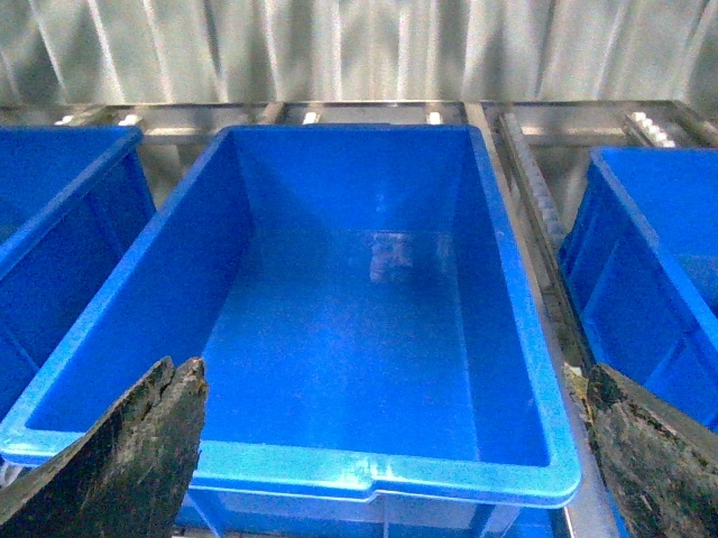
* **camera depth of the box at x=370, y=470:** 24.0 centimetres
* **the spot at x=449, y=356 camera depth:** 52.7 centimetres
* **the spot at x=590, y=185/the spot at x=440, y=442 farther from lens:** The spot at x=590, y=185
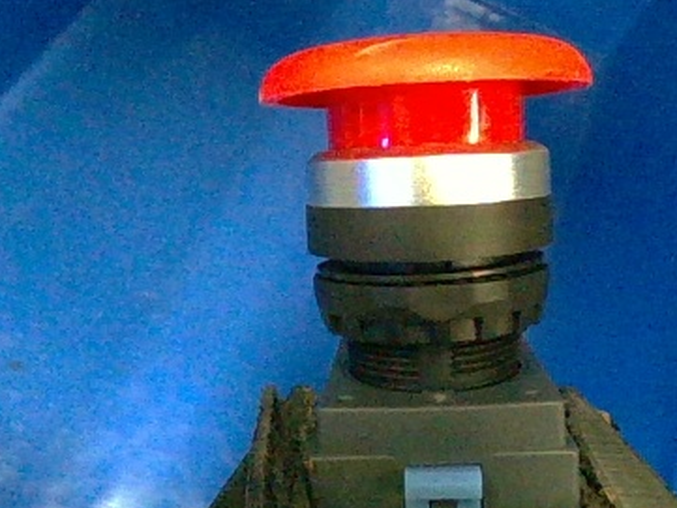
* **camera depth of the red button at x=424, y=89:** 8.2 centimetres
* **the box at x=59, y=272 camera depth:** 35.6 centimetres
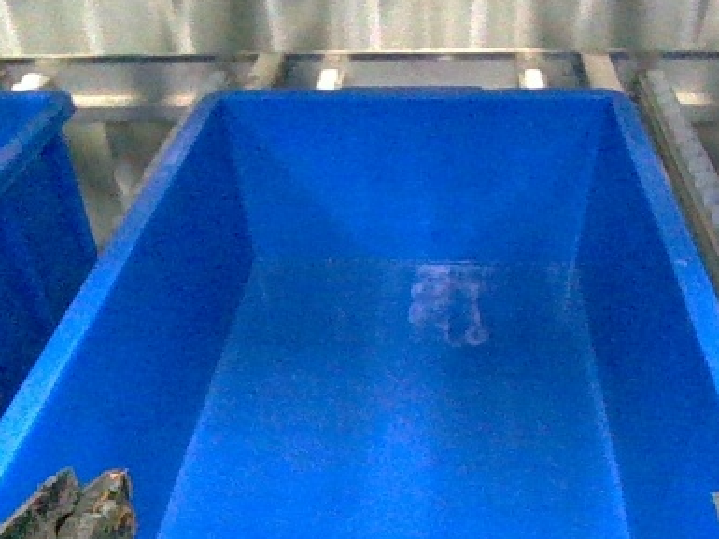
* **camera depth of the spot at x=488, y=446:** 54.4 centimetres
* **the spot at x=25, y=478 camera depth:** 34.4 centimetres
